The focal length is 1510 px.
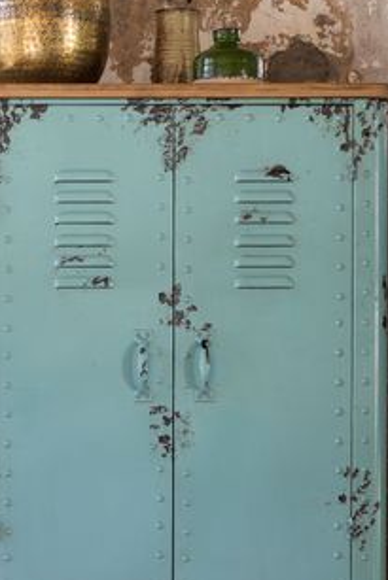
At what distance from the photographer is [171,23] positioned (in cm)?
362

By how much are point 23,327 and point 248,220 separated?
0.53 m

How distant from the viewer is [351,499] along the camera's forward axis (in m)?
3.19

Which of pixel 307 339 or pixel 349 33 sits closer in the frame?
pixel 307 339

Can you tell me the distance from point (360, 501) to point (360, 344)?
1.09 feet

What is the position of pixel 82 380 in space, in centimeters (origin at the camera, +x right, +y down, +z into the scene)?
(-24, 19, 319)

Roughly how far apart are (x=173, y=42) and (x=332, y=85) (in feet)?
1.80

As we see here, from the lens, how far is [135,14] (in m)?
3.84

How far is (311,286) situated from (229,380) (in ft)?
0.86

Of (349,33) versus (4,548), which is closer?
(4,548)

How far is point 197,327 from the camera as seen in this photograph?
3.20m

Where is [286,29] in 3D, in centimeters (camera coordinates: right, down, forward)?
(23, -65, 386)

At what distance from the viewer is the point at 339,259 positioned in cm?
322

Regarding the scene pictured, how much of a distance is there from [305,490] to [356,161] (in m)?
0.70

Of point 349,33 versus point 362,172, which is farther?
point 349,33

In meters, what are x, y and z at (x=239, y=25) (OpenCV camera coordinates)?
(0.11, -0.66, 3.84)

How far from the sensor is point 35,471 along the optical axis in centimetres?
318

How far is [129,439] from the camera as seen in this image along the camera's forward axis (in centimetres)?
318

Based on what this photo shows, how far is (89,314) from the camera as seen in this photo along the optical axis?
126 inches

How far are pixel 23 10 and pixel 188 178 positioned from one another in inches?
21.2

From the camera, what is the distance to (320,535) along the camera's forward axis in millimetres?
3183
